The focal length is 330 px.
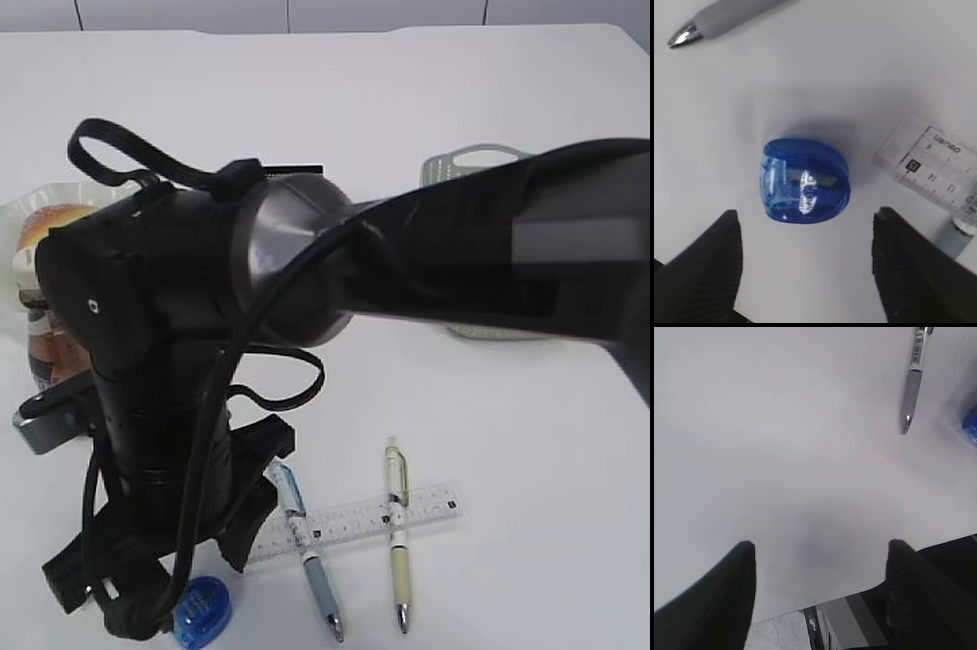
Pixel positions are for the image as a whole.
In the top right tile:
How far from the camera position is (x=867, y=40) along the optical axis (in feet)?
0.426

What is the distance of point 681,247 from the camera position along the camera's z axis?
0.186m

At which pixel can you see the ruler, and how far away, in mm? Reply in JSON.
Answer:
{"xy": [958, 181], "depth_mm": 143}

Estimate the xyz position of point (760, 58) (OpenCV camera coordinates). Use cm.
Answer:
(-2.3, -4.3, 13.6)

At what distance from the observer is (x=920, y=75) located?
0.441 feet

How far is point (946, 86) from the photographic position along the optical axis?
13.6 centimetres

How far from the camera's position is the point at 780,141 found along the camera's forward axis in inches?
5.71

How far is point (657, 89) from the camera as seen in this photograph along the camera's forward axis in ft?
0.476

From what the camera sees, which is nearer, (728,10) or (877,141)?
(728,10)

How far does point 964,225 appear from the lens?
155 mm

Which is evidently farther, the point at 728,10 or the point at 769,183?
the point at 769,183

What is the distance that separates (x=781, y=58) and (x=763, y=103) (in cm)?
2.1

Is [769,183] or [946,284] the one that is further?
[769,183]

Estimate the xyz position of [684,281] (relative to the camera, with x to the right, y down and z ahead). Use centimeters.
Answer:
(-2.9, 2.7, 7.5)

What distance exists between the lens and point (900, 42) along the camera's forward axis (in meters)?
0.129

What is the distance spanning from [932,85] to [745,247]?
0.125m

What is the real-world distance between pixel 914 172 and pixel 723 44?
0.096 metres

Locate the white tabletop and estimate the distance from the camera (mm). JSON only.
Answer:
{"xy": [673, 134], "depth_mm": 154}

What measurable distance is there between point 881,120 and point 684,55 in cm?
8.8
